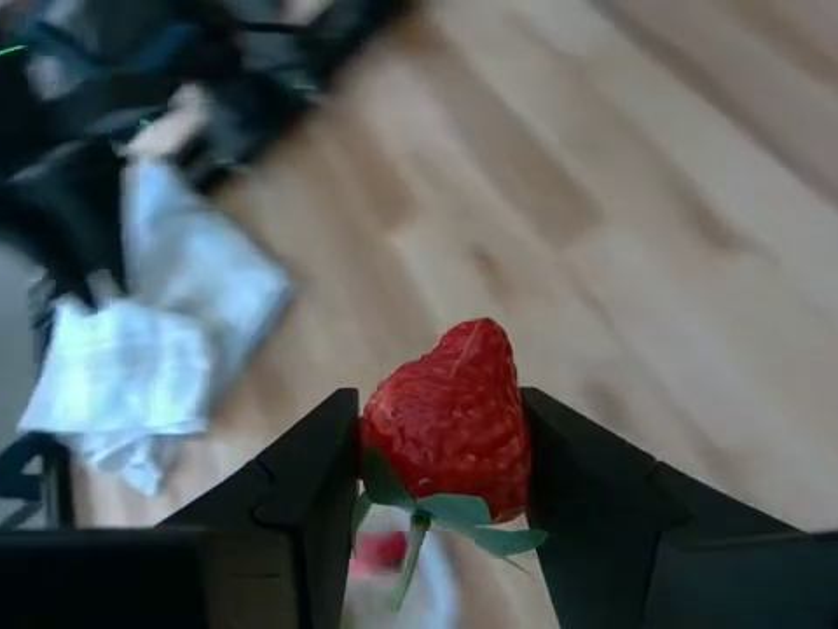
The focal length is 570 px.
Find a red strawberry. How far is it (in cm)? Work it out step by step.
Pixel: (444, 425)
Endpoints: (366, 445), (520, 414)
Apparent span = √((520 - 366)² + (445 - 414)²) = 157 px
Physical span ≈ 2.6 cm
Depth = focal length · physical span / apparent span = 570 · 2.6 / 157 = 9.4 cm
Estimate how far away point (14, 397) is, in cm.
242.8
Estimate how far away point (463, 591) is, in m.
0.333
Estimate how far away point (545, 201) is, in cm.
37.8
